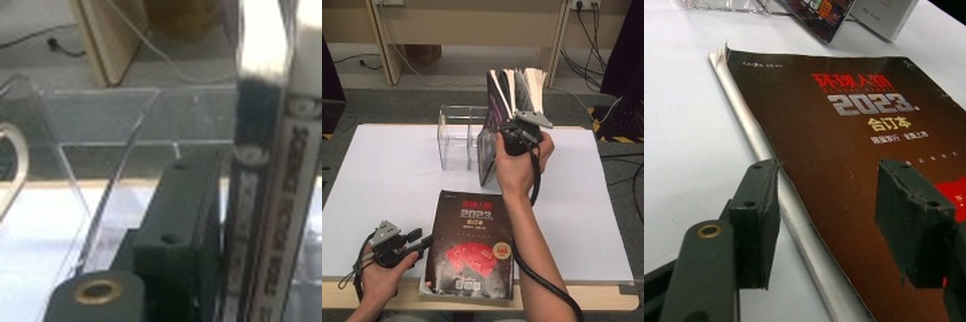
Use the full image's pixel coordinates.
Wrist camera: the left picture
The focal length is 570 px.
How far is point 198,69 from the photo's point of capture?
1830 mm

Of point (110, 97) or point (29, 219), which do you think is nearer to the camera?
point (110, 97)

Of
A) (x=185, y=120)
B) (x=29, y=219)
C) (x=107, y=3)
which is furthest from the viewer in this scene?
(x=107, y=3)

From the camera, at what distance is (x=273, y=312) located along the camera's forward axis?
0.09 meters

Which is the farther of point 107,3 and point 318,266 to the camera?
point 107,3

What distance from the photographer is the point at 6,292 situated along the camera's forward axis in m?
0.33

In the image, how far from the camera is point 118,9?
1.82 m

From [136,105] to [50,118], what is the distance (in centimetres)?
5.7

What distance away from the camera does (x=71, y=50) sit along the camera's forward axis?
82.38 inches

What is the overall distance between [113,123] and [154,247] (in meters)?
0.28

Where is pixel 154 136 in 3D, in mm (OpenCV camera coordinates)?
(-2, -14, 332)

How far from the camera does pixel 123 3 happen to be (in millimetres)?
1844

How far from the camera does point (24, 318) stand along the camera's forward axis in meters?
0.34

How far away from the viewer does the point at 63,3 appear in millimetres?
2403

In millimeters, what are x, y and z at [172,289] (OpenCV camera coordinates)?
(2, 17, 75)

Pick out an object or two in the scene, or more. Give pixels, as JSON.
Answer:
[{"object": "glossy cover", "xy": [276, 170]}]

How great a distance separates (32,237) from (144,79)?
4.773 feet

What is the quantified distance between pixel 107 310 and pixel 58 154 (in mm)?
313
